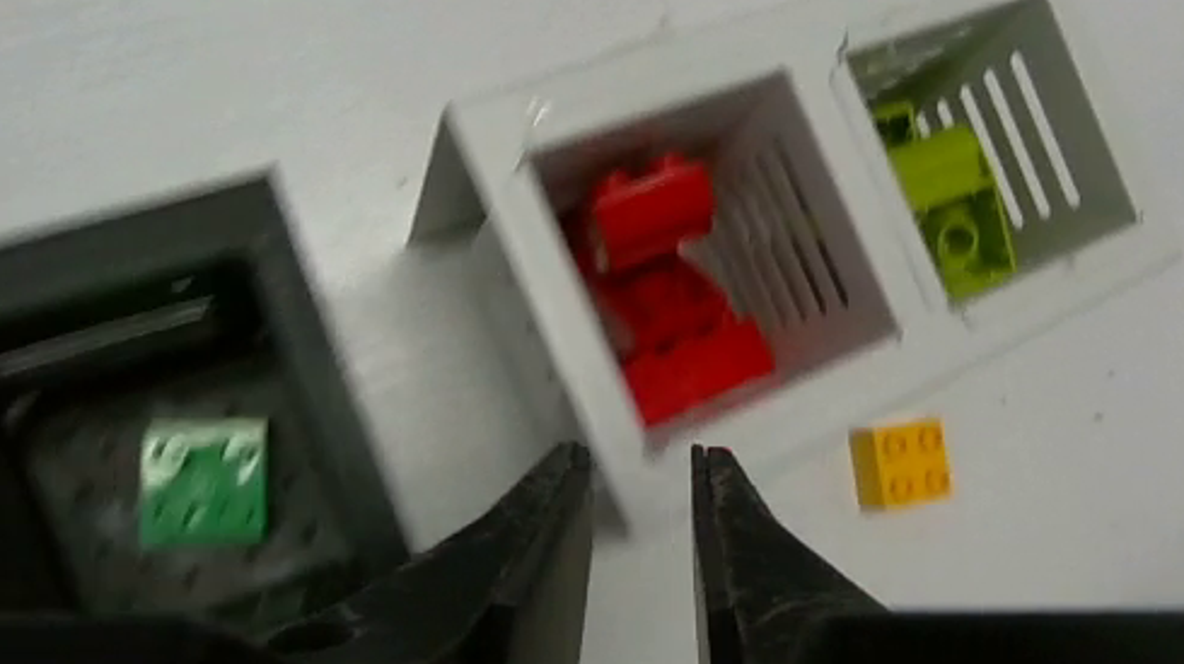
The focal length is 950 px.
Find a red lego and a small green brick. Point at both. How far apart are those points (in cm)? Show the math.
Red lego: at (680, 339), depth: about 28.8 cm
Small green brick: at (201, 464), depth: about 26.6 cm
Gap in the image plane: about 14.0 cm
Depth gap = 28.8 - 26.6 = 2.2 cm
Straight-line distance = sqrt(gap in the image plane^2 + depth gap^2) = sqrt(14.0^2 + 2.2^2) = 14.2 cm
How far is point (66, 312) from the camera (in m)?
0.182
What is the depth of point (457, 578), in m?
0.090
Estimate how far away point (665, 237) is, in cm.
25.5
